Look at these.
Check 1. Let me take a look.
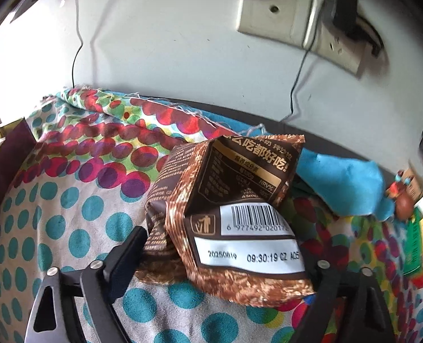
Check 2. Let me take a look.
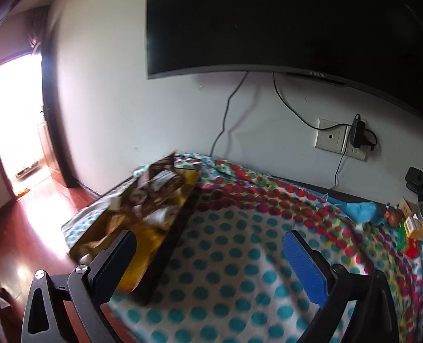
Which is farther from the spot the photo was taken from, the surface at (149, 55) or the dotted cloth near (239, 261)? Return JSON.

{"answer": "surface at (149, 55)"}

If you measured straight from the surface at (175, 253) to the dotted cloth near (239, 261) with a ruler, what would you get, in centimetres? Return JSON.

{"answer_cm": 11.4}

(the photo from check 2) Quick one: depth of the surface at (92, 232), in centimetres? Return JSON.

{"answer_cm": 26.1}

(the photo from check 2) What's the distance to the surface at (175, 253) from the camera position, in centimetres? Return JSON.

{"answer_cm": 28.3}

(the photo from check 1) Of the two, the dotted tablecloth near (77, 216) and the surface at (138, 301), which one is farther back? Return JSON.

{"answer": "dotted tablecloth near (77, 216)"}

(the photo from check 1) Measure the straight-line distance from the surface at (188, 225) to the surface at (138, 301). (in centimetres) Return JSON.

{"answer_cm": 7.1}

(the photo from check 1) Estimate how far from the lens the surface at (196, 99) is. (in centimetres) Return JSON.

{"answer_cm": 25.8}

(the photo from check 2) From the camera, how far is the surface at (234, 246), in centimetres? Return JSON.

{"answer_cm": 29.8}

